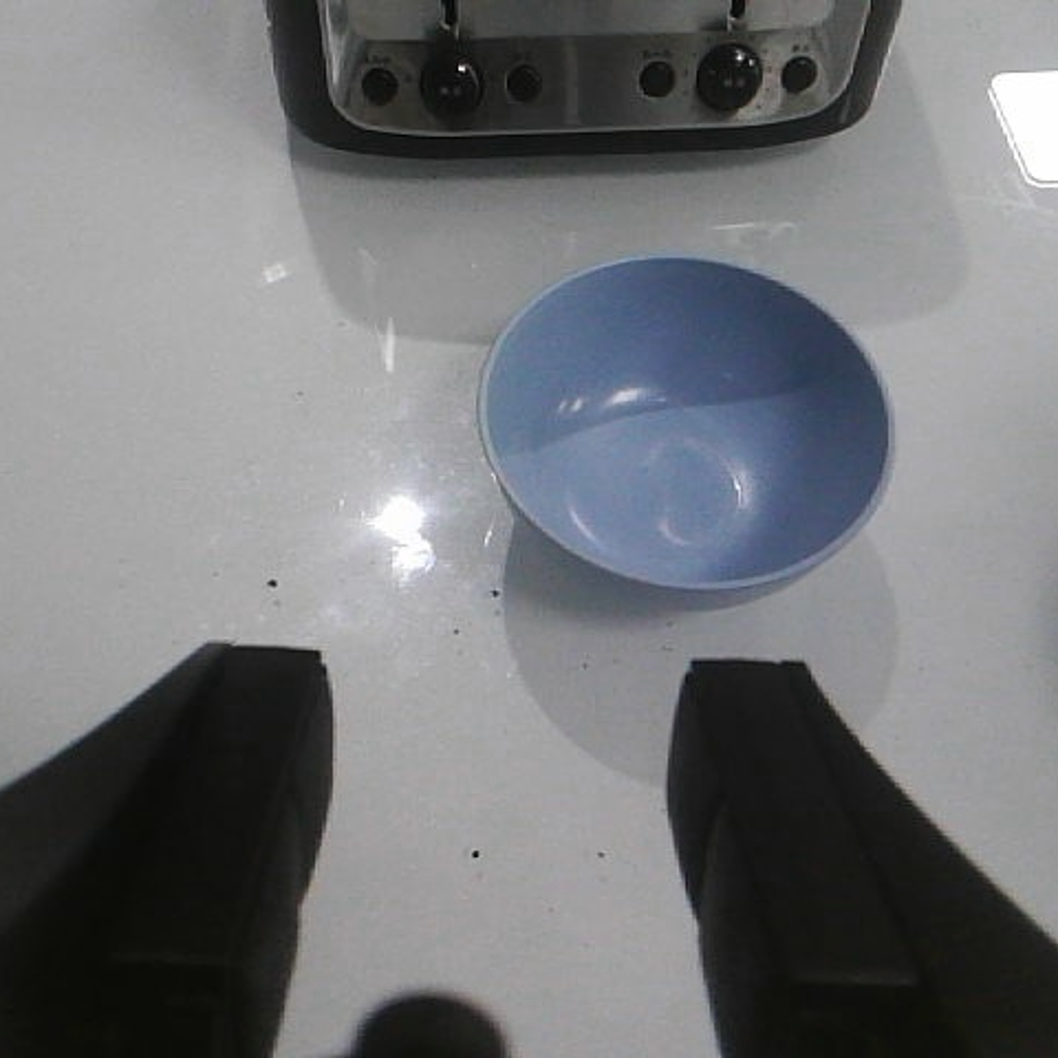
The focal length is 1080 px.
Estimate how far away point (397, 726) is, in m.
0.350
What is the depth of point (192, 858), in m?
0.085
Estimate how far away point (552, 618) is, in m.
0.371
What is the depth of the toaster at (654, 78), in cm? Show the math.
Actual span ≈ 25.2 cm
Endpoints: (278, 78), (878, 78)
Apparent span = 878 - 278 = 600 px
Distance from the camera = focal length * actual span / apparent span = 1080 * 25.2 / 600 = 45.4 cm
